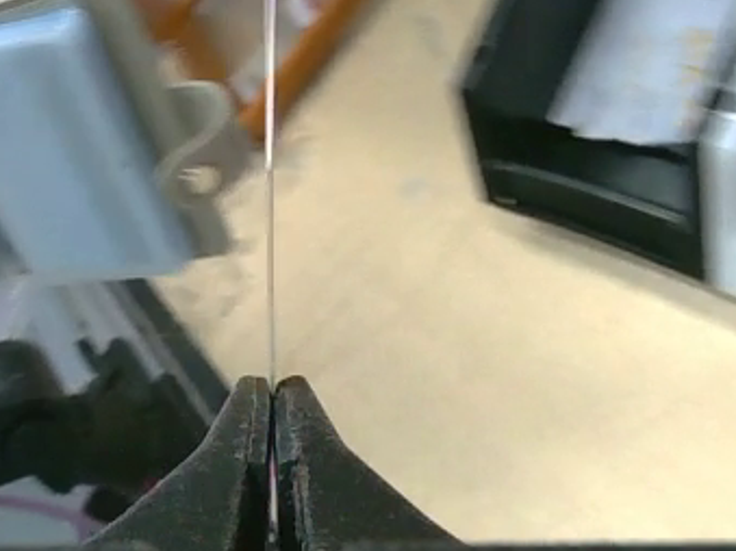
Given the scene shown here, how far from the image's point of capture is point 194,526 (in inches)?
3.12

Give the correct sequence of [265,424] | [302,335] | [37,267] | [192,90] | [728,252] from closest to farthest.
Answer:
[265,424], [192,90], [37,267], [728,252], [302,335]

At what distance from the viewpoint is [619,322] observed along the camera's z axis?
1.286 feet

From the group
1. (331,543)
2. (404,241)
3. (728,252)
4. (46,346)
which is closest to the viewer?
(331,543)

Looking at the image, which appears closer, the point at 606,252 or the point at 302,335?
the point at 606,252

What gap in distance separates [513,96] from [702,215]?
11.0cm

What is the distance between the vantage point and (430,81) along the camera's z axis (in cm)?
50.4

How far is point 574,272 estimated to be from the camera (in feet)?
1.357

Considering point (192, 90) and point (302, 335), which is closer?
point (192, 90)

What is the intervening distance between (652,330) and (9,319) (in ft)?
2.140

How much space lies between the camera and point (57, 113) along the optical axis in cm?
23.6

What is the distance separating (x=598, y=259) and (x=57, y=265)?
245mm

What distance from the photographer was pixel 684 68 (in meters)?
0.378

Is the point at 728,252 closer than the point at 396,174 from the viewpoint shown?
Yes

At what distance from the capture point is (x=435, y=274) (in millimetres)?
471

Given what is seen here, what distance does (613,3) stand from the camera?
41.0 cm

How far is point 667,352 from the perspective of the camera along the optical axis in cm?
37.4

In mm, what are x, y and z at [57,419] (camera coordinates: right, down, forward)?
(-194, 90, 515)

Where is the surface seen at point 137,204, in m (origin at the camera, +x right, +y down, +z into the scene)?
(-0.071, -0.022, 0.257)

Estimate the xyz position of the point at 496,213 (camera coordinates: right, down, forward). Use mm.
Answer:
(65, -32, 452)

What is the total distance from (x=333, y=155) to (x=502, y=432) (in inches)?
8.59

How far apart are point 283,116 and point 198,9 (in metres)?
0.169

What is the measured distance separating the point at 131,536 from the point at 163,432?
0.534 metres
